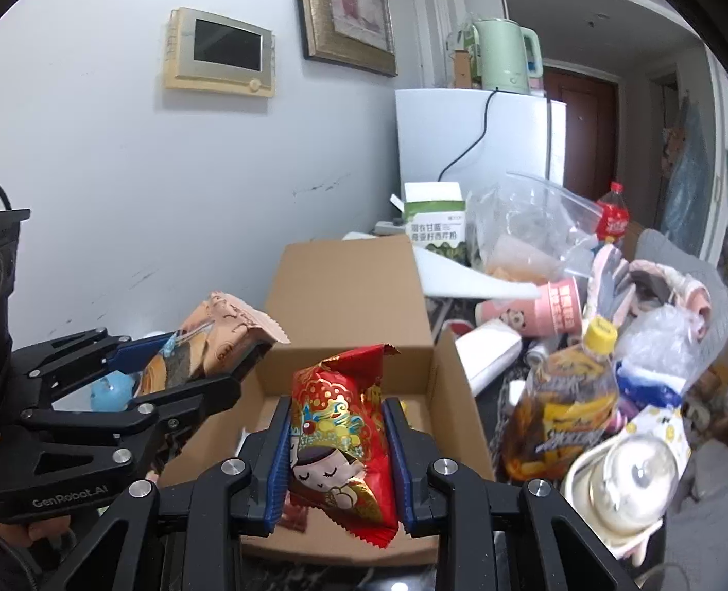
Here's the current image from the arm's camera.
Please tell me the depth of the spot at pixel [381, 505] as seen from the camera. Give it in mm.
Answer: approximately 74 mm
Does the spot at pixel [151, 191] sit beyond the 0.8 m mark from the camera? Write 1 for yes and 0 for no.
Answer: 0
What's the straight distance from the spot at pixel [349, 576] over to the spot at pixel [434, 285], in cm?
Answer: approximately 39.1 cm
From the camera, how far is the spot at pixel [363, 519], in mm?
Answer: approximately 74 mm
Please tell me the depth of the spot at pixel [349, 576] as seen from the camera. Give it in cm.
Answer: approximately 21.2 cm
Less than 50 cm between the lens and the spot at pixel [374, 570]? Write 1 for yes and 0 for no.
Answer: 1
